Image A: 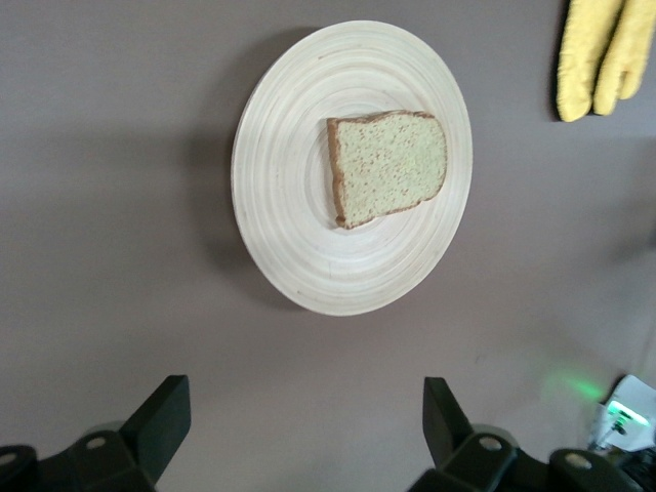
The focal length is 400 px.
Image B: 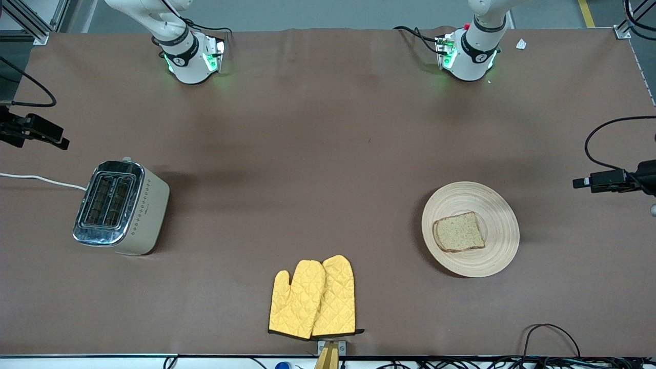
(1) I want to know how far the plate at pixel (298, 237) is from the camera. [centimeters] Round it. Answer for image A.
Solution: It's 41cm away.
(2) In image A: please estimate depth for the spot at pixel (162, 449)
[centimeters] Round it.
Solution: 13cm or so.
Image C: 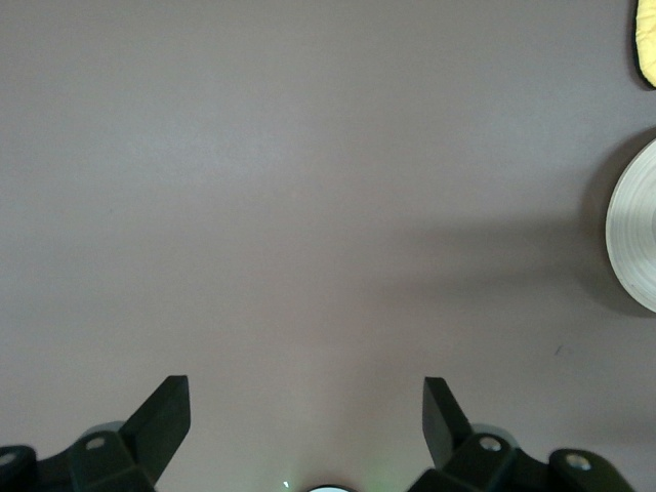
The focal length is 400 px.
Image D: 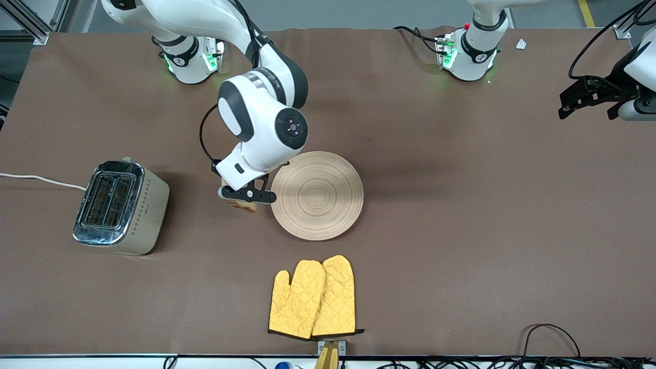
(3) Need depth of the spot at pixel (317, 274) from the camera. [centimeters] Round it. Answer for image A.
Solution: 43cm.
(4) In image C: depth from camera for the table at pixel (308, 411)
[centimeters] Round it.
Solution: Estimated at 67cm.
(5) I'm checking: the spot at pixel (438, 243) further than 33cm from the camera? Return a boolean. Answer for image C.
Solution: true
